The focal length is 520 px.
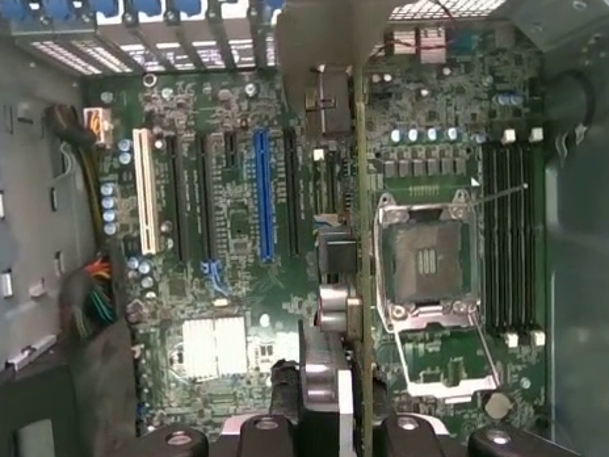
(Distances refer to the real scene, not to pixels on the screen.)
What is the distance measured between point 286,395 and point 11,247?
191mm

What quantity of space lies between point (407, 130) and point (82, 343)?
254 mm

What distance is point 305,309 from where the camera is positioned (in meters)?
0.38

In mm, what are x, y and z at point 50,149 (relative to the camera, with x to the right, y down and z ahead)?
(-152, -47, 306)

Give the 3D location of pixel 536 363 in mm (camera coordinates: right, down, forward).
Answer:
(176, 102, 392)

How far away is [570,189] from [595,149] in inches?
1.61

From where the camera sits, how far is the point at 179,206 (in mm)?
365

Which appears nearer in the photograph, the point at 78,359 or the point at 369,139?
the point at 78,359

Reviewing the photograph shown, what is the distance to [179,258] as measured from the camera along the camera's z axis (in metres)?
0.36

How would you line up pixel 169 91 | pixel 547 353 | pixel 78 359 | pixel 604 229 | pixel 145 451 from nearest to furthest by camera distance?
1. pixel 145 451
2. pixel 78 359
3. pixel 604 229
4. pixel 169 91
5. pixel 547 353

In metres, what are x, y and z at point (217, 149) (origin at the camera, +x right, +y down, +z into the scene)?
(-0.062, -0.056, 0.365)

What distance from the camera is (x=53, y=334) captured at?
0.29 meters

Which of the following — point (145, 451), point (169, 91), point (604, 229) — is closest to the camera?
point (145, 451)

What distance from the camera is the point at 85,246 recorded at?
1.143ft

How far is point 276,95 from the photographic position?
0.36 meters

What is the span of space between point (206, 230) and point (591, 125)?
0.858 feet

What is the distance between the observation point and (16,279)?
25.7cm

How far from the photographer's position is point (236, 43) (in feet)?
0.98

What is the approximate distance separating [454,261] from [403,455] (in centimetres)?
30.1

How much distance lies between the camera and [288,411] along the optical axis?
121mm

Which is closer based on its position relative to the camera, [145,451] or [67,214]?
[145,451]

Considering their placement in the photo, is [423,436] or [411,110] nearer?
[423,436]

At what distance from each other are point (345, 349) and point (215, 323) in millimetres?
253
